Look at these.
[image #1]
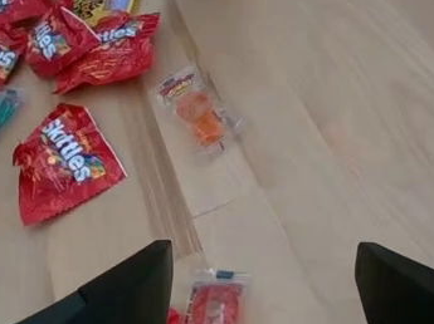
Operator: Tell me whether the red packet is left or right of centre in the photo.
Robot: left
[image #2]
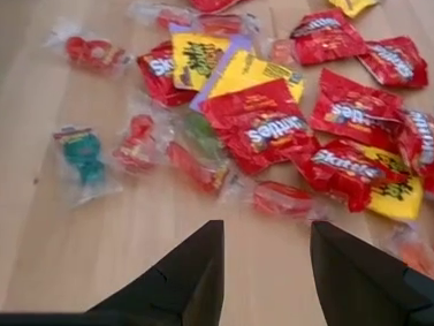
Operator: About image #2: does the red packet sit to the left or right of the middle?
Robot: right
